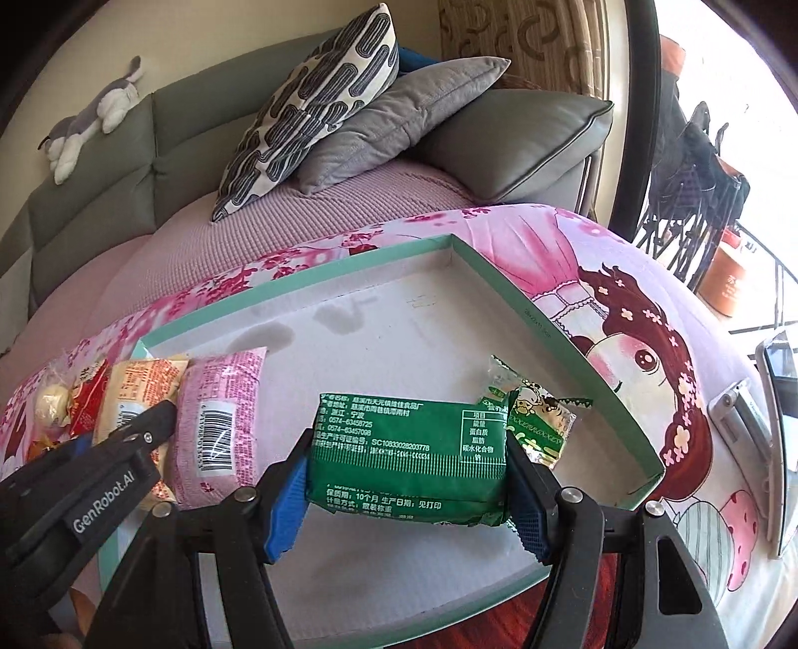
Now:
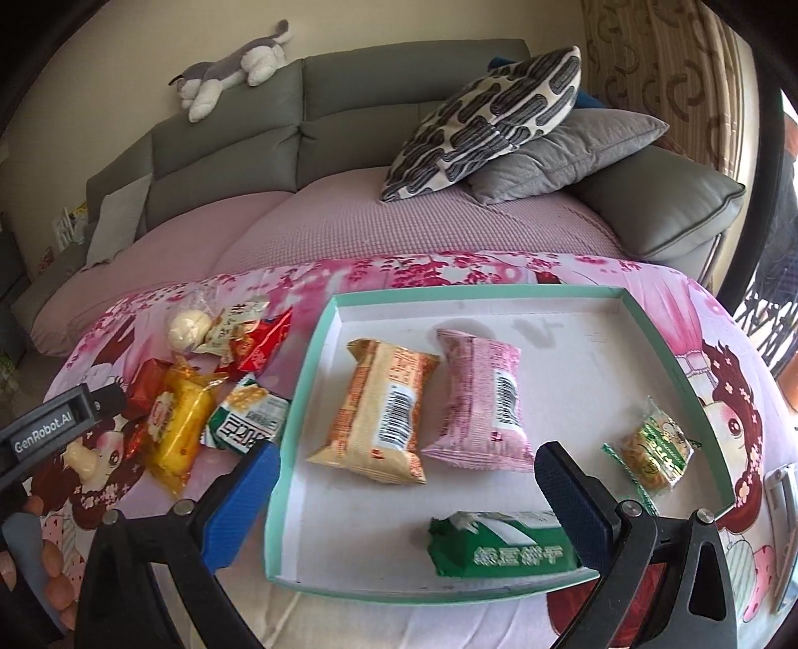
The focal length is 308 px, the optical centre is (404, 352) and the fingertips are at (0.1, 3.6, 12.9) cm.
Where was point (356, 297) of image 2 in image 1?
[160, 332]
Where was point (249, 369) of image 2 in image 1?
[80, 433]
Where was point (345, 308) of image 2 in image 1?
[154, 347]
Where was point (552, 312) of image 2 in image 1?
[366, 287]
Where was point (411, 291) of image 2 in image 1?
[207, 311]
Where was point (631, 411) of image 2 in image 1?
[473, 381]
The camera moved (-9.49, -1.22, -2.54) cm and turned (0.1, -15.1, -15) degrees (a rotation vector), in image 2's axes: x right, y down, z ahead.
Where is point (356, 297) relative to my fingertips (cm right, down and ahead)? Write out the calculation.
Same point in image 1: (160, 332)
Lens distortion: too large to triangulate
Estimated depth ≈ 26.8 cm
Right of the camera = (x - centre x) * depth / focal length = (356 - 404) * 26.8 / 308 = -4.2 cm
Down from the camera = (y - centre y) * depth / focal length = (297 - 352) * 26.8 / 308 = -4.8 cm
From the fingertips = (right, down, depth) - fingertips = (-4.2, -4.8, 26.8) - (0.1, 3.6, 12.9) = (-4.3, -8.4, 13.9) cm
Between the fingers? no
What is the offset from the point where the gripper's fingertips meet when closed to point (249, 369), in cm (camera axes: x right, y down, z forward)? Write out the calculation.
Same point in image 1: (80, 433)
Lens distortion: too large to triangulate
Estimated depth ≈ 21.5 cm
Right of the camera ≈ -12.0 cm
Down from the camera ≈ 1.3 cm
From the fingertips = (right, down, depth) - fingertips = (-12.0, 1.3, 21.5) - (0.1, 3.6, 12.9) = (-12.1, -2.3, 8.6) cm
Between the fingers? no
